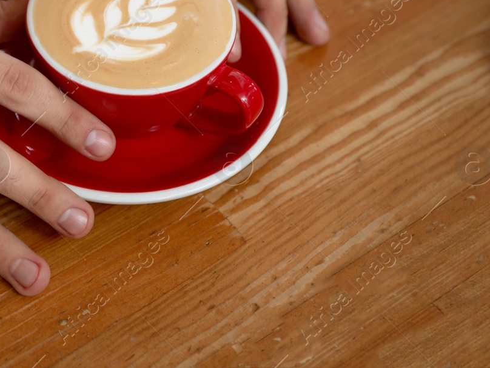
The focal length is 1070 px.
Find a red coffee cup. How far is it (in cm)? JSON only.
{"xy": [167, 103], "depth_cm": 44.3}
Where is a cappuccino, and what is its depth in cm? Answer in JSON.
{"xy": [133, 18], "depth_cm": 45.7}
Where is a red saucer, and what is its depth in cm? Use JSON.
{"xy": [157, 150], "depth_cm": 47.2}
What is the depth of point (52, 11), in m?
0.46
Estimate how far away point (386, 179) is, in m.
0.48
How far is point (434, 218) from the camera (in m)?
0.47
